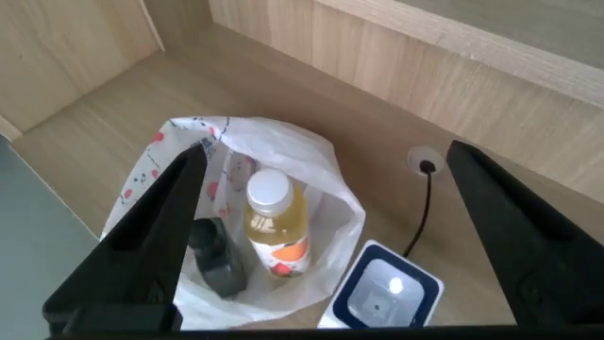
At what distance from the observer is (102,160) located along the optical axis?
0.508 m

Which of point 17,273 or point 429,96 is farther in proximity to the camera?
point 17,273

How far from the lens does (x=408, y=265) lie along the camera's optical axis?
1.105 ft

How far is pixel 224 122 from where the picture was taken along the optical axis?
42.7 cm

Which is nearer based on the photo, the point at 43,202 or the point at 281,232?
the point at 281,232

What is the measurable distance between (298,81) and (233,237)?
33.8 centimetres

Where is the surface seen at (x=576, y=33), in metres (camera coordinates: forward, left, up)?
(0.241, -0.215, 0.105)

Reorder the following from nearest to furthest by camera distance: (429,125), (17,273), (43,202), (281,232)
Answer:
(281,232)
(429,125)
(17,273)
(43,202)

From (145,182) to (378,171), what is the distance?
1.101 feet

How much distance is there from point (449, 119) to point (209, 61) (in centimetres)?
48.2

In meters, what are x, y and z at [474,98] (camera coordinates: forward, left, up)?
(0.467, -0.262, 0.105)

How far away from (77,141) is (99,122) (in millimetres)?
49

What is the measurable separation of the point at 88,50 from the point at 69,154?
199 millimetres

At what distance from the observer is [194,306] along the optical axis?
0.300 m

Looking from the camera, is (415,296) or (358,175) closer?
(415,296)

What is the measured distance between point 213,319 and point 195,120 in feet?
0.859

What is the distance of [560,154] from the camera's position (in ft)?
1.442

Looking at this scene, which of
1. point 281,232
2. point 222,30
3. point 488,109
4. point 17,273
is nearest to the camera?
point 281,232

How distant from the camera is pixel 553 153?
444 millimetres

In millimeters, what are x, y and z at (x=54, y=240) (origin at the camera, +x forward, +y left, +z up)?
(1225, 993, -291)

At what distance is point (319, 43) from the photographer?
0.580m

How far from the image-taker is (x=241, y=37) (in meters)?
0.699

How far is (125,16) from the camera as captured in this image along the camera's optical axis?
22.95 inches
